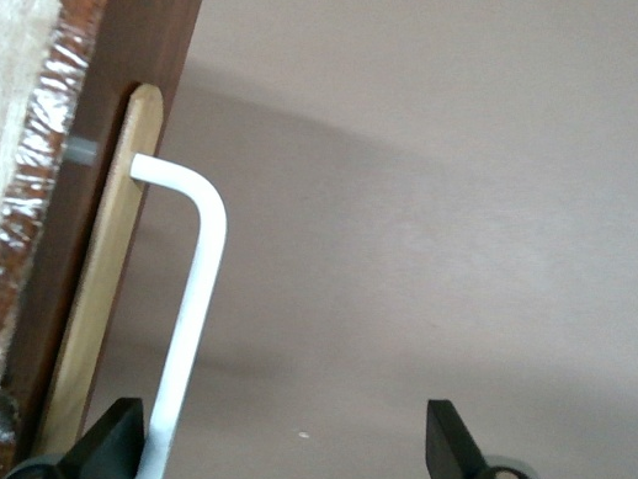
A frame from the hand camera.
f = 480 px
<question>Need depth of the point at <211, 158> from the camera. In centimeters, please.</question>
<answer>29.1 centimeters</answer>
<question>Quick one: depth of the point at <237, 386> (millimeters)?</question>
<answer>288 millimeters</answer>
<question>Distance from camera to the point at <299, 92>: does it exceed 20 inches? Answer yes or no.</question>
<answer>No</answer>
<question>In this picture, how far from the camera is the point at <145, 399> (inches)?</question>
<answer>11.1 inches</answer>
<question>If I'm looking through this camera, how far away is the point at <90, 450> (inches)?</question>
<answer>4.6 inches</answer>
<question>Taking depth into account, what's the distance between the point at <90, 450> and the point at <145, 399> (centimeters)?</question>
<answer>17.7 centimeters</answer>
